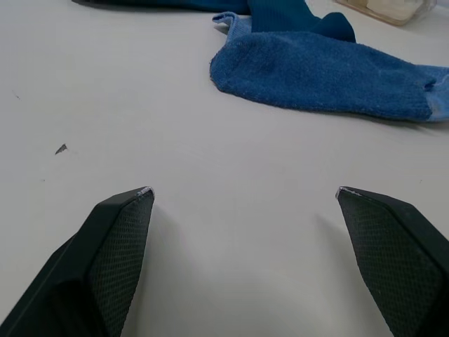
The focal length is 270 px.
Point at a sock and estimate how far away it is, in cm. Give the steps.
Location: (273, 15)
Edges: (251, 13), (349, 23)
Apparent size = sqrt((349 - 251)^2 + (23 - 13)^2) = 99 px
Actual size: about 8.6 cm
Distance = focal length * actual size / apparent size = 270 * 8.6 / 99 = 23.5 cm
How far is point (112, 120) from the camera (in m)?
0.141
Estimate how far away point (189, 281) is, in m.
0.095
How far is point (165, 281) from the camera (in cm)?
9.4
